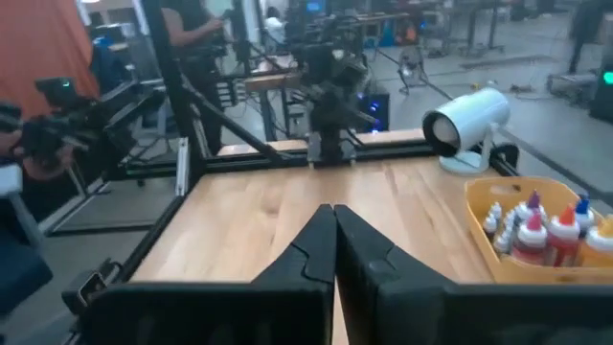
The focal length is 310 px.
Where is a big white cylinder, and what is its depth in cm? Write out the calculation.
Location: (480, 109)
Edges: (456, 99), (478, 142)
Span in the image = sqrt((478 - 456)^2 + (142 - 99)^2) = 48 px
Real span: about 10.0 cm
Distance from the camera = focal length * real span / span in the image = 310 * 10.0 / 48 = 64.6 cm
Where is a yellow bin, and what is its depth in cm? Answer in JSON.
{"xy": [508, 191], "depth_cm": 51.1}
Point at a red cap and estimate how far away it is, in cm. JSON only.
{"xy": [567, 217], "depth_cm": 37.3}
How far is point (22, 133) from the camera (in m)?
0.656
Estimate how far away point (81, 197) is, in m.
2.628
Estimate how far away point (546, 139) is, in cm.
261.3
